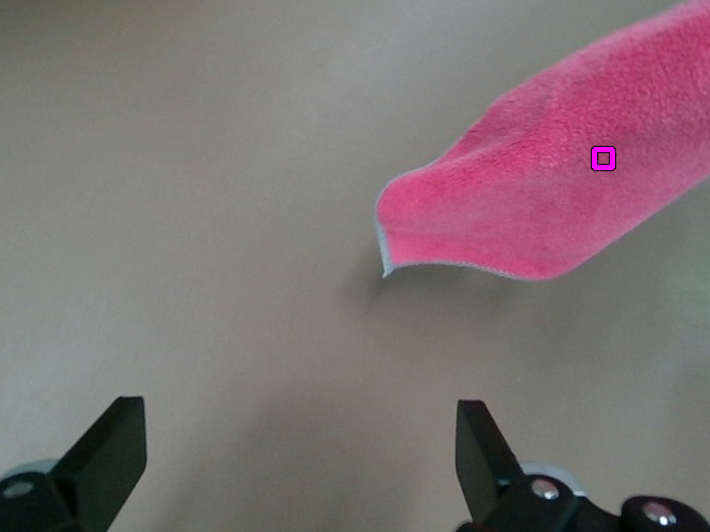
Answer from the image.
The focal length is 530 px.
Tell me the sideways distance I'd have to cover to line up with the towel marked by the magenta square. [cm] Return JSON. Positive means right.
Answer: {"right_cm": 14.2}
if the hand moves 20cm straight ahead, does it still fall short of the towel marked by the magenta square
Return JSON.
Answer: {"result": false}
